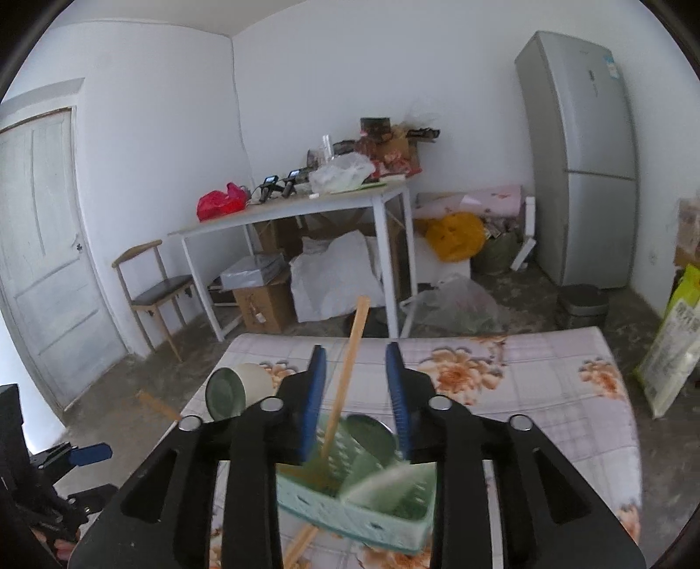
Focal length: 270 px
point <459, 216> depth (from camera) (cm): 150.8
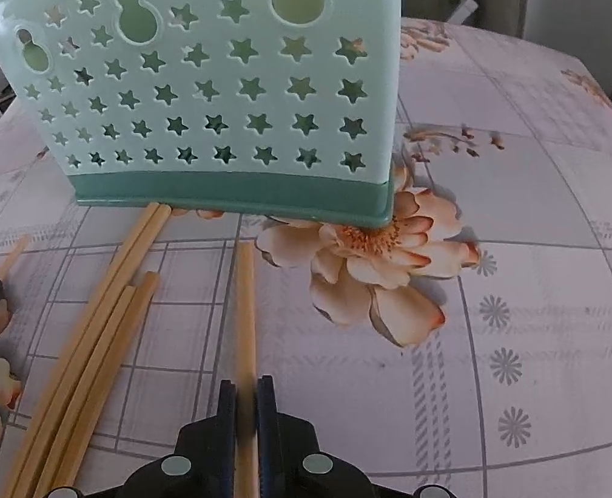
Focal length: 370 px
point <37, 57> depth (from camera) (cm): 11.7
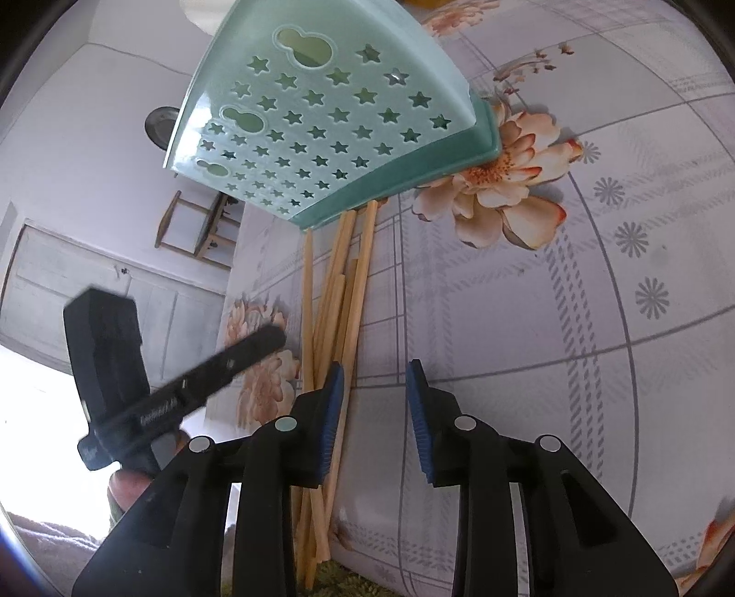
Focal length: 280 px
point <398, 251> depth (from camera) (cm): 15.6
